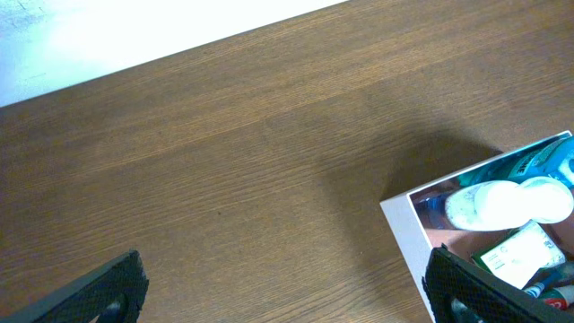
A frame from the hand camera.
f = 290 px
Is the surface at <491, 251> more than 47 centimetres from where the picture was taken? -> No.
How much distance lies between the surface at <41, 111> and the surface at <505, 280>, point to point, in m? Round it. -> 0.66 metres.
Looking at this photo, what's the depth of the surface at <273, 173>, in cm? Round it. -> 40 centimetres.
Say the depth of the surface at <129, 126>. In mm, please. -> 419 millimetres.
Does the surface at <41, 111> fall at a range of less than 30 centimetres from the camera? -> No.
